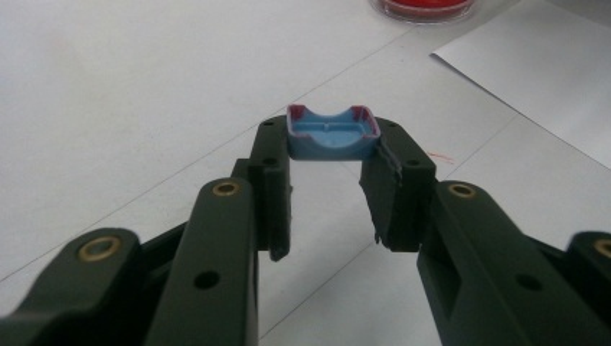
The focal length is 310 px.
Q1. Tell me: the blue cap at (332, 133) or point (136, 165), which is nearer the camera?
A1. blue cap at (332, 133)

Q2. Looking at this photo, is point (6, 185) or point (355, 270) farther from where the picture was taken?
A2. point (6, 185)

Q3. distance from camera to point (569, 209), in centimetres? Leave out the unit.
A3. 14.1

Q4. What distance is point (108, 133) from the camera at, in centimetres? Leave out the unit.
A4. 18.6

